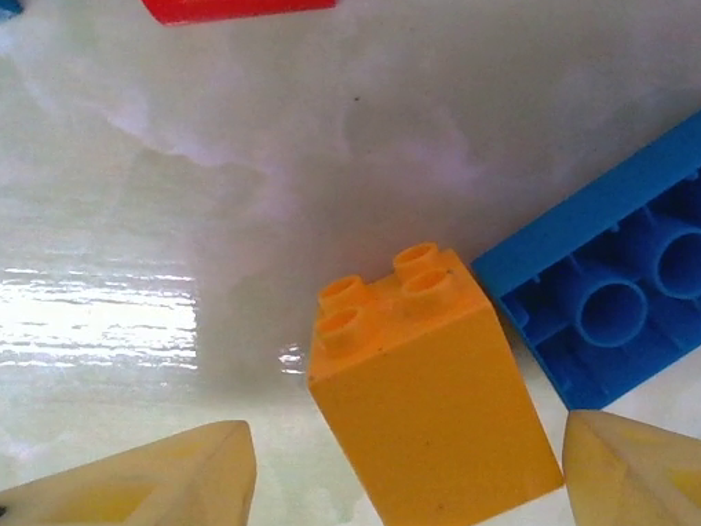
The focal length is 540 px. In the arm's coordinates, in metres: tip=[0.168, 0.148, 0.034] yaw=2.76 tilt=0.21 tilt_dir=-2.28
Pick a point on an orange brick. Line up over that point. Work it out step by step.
Orange brick: at (429, 452)
Spot straight below the gripper: (407, 440)
Offset right in the image: about 0.003 m
Offset up in the image: about 0.000 m
Image right, in the arm's axes = (cos(yaw), sin(yaw)) = (cos(2.76), sin(2.76)) = (-0.928, 0.372)
Image up, in the arm's axes = (-sin(yaw), cos(yaw)) = (-0.372, -0.928)
Move = offset right * image right + offset up * image up = 0.003 * (-0.928, 0.372) + 0.000 * (-0.372, -0.928) = (-0.003, 0.001) m
Goal = tip + move = (0.168, 0.148) + (-0.003, 0.001) = (0.165, 0.149) m
Distance to move = sqrt((-0.003)^2 + 0.001^2) = 0.003 m
Lined up before the move (within 0.02 m)? 0.003 < 0.02, so yes
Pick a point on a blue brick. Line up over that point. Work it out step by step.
Blue brick: at (663, 245)
Spot straight below the gripper: (407, 440)
Offset right in the image: about 0.045 m
Offset up in the image: about 0.032 m
Image right, in the arm's axes = (cos(yaw), sin(yaw)) = (cos(2.76), sin(2.76)) = (-0.928, 0.372)
Image up, in the arm's axes = (-sin(yaw), cos(yaw)) = (-0.372, -0.928)
Move = offset right * image right + offset up * image up = 0.045 * (-0.928, 0.372) + 0.032 * (-0.372, -0.928) = (-0.054, -0.013) m
Goal = tip + move = (0.168, 0.148) + (-0.054, -0.013) = (0.114, 0.135) m
Distance to move = sqrt((-0.054)^2 + (-0.013)^2) = 0.056 m
Lined up before the move (within 0.02 m)? 0.056 >= 0.02, so no
